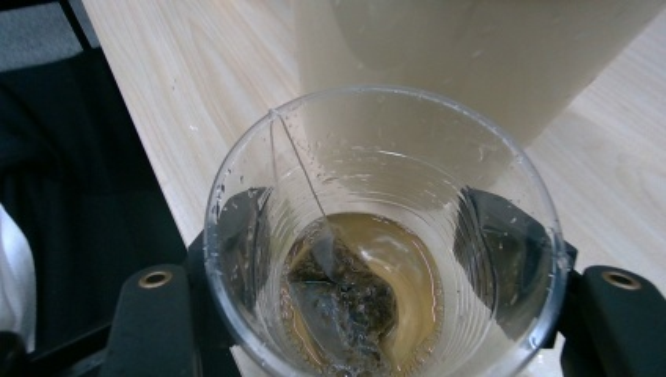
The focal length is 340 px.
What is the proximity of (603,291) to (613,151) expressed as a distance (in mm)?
210

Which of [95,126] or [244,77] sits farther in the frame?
[95,126]

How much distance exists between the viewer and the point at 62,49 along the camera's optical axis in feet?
3.426

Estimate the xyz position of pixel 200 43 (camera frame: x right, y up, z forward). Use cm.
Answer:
(-9.9, 10.9, 25.4)

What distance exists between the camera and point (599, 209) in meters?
0.196

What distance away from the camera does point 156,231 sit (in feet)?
0.753

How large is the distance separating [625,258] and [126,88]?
315 mm

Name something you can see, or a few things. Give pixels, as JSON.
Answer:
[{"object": "wet tea bag", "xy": [338, 302]}, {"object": "cup", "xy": [377, 148]}]

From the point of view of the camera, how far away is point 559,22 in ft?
0.313

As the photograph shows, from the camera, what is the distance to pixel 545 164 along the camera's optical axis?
0.212m

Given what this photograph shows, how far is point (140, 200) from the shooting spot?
243 mm

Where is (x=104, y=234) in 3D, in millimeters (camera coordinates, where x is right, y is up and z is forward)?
(-152, -31, 226)

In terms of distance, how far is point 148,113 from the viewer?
21.6cm

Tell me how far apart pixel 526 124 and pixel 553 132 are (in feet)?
0.339

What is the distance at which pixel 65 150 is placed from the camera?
26.2cm

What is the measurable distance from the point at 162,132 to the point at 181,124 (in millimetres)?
12

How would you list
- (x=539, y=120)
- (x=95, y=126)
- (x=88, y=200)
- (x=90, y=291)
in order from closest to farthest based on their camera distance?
(x=539, y=120), (x=90, y=291), (x=88, y=200), (x=95, y=126)

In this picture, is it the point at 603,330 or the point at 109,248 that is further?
the point at 109,248
